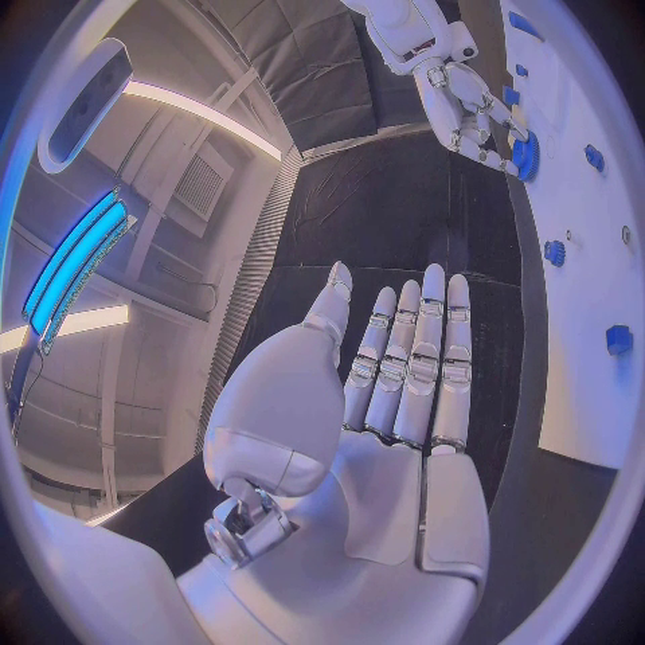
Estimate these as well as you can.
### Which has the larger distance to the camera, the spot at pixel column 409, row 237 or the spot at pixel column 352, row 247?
I think the spot at pixel column 352, row 247.

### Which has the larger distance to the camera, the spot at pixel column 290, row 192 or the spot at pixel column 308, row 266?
I think the spot at pixel column 290, row 192.

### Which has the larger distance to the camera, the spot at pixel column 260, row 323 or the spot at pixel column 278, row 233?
I think the spot at pixel column 278, row 233.

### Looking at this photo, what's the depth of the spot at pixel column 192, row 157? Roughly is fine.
Close to 1307 mm.

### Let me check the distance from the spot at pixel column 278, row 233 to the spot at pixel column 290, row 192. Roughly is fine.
Estimated: 336 mm.

